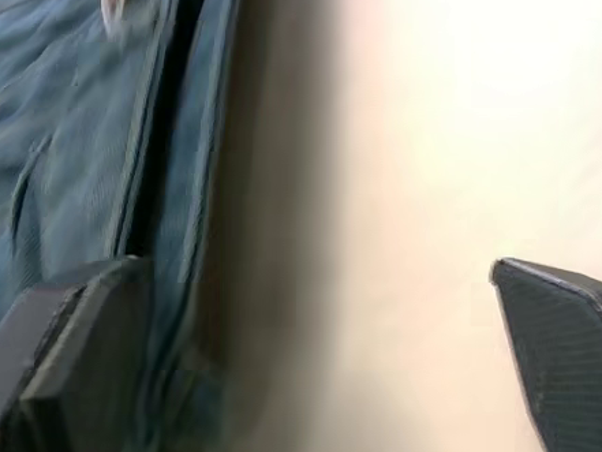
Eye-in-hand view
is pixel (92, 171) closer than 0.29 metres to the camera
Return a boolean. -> true
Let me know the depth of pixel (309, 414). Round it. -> 0.12 metres
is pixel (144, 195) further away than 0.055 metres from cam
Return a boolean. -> true
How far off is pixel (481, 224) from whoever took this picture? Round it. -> 0.12 metres
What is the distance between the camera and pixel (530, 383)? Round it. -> 0.09 metres
